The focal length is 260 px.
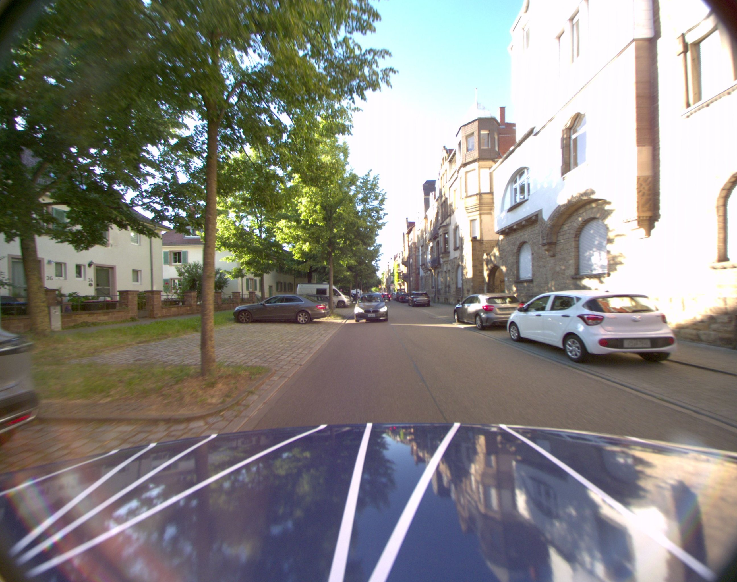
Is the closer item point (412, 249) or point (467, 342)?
point (467, 342)

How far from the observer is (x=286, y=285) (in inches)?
1588

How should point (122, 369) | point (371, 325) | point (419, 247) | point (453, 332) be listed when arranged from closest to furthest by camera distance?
1. point (122, 369)
2. point (453, 332)
3. point (371, 325)
4. point (419, 247)

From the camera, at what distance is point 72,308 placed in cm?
1325

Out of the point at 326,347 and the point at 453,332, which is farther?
the point at 453,332

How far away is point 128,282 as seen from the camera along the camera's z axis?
17009mm

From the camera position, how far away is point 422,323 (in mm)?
14184

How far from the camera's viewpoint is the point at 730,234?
5823mm

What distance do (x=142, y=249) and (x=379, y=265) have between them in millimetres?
30638

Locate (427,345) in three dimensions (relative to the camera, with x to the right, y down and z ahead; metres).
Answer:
(1.78, 1.62, 8.06)

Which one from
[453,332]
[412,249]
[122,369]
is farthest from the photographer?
[412,249]

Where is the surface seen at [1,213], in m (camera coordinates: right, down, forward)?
(-7.51, -1.63, 5.27)

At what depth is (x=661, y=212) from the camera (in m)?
7.06

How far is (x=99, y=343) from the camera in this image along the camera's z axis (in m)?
7.72

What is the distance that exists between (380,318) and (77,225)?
40.0ft

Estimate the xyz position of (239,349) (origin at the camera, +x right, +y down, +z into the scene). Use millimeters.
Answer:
(-3776, 1621, 7472)

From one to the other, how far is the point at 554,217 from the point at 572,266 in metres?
2.10

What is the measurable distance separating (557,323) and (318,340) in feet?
23.0

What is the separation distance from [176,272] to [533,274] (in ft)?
101

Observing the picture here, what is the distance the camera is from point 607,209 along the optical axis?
342 inches

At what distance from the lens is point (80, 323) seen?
1069 cm

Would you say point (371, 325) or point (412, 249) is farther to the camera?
point (412, 249)

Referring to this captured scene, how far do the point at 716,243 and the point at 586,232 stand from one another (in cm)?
405
